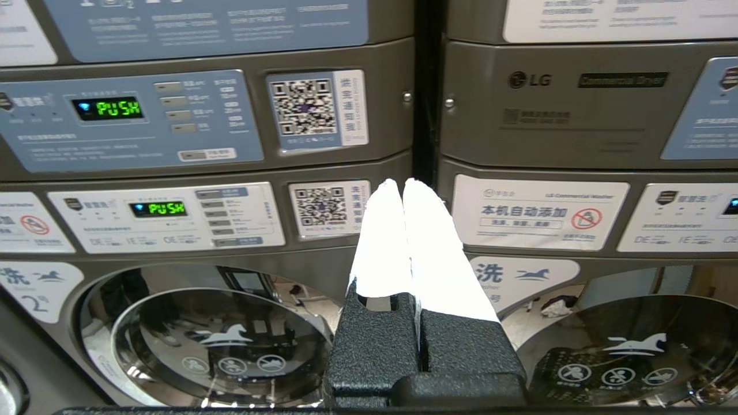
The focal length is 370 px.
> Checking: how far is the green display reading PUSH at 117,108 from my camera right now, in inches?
The green display reading PUSH at 117,108 sits about 15.7 in away.
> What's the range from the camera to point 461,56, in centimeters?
About 37.6 cm from the camera.
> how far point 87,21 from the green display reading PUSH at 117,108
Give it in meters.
Close to 0.086 m.
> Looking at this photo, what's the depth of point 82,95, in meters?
That's 0.386 m.
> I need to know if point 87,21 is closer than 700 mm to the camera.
yes
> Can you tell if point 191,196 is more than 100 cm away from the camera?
no
